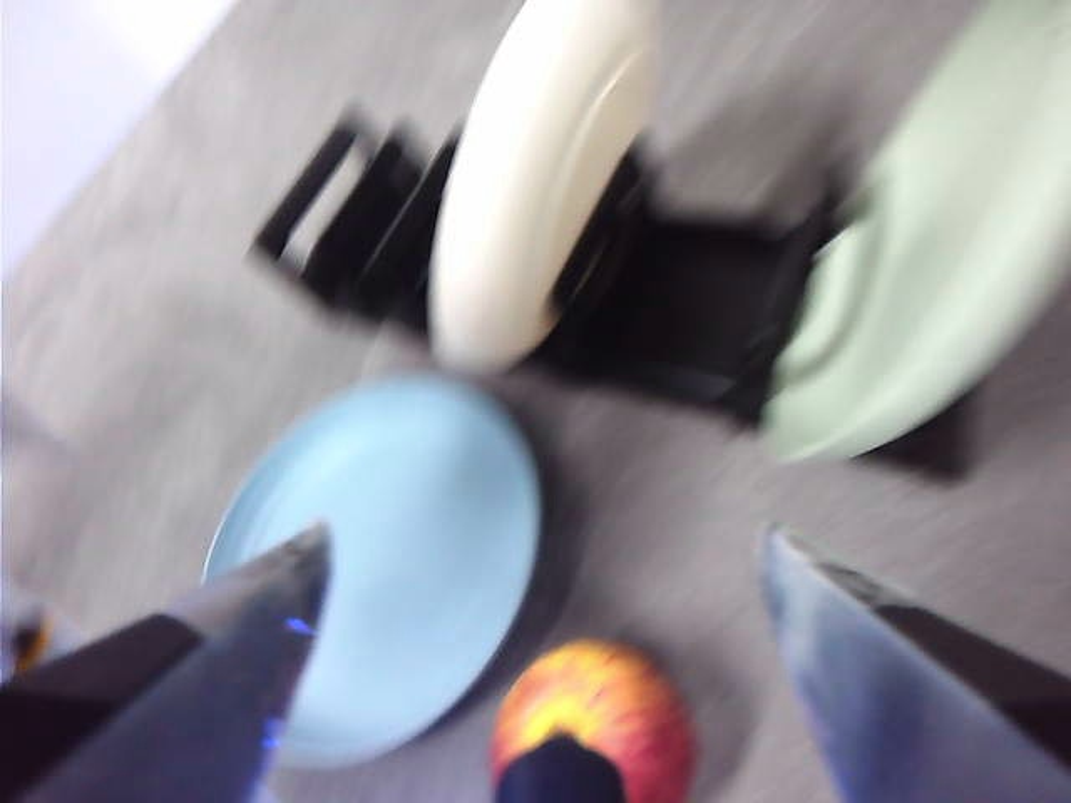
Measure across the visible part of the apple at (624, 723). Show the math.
Actual span: about 7.0 cm
Edges: (505, 702), (692, 735)
Apparent span = sqrt((692 - 505)^2 + (735 - 702)^2) = 190 px
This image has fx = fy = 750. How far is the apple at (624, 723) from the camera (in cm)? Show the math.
Depth = focal length * actual span / apparent span = 750 * 7.0 / 190 = 27.6 cm
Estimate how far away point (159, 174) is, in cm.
72.5
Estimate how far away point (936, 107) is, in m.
0.321
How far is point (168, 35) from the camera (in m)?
0.829
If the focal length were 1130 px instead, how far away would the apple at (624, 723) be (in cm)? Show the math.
Depth = focal length * actual span / apparent span = 1130 * 7.0 / 190 = 41.6 cm
